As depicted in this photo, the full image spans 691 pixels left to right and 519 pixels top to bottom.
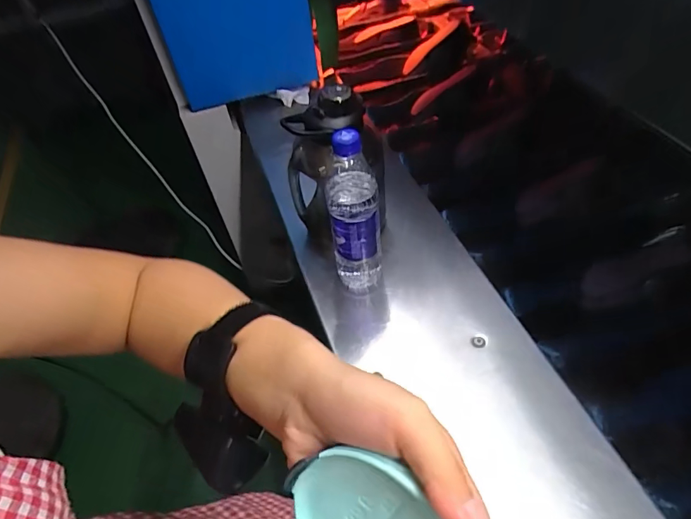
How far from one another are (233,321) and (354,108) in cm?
39.4

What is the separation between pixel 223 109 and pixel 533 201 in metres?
0.729

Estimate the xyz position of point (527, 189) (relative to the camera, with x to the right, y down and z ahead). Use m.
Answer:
(0.323, -0.124, 0.806)

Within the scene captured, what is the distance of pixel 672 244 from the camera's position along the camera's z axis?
671 mm

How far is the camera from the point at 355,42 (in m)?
1.330

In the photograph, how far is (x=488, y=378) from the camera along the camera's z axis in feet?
1.734

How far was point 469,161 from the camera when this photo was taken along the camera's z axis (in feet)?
2.948

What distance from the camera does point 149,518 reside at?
1.302ft

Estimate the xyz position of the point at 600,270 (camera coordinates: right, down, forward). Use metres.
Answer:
(0.356, 0.015, 0.628)

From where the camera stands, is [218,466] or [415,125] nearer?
[218,466]

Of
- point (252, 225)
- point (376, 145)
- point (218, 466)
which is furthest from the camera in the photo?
point (252, 225)

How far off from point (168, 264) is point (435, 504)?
24.6 cm

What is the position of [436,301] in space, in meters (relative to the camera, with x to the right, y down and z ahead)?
(0.124, 0.058, 0.621)

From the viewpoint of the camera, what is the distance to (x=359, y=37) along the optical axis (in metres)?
1.288

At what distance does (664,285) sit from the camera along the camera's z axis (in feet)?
2.045

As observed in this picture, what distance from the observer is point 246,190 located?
4.314 ft

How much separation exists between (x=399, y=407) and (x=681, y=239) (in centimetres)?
69.5

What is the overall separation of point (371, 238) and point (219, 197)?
80.2cm

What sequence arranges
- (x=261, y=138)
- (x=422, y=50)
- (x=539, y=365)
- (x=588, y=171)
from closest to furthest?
(x=539, y=365) < (x=588, y=171) < (x=261, y=138) < (x=422, y=50)

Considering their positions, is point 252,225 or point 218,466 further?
point 252,225

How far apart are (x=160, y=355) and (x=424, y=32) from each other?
125.0 cm

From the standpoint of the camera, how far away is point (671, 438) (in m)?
0.559
